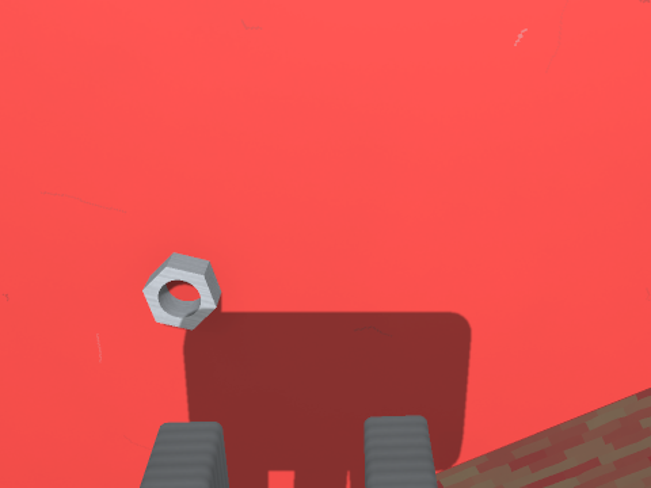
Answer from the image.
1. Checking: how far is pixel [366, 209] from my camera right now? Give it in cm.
19.2 cm
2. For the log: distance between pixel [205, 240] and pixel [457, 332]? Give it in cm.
7.0 cm
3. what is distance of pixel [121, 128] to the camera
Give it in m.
0.186 m
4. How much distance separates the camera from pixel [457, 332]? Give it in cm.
20.6 cm
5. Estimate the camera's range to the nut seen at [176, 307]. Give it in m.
0.201 m
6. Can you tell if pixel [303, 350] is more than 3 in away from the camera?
Yes
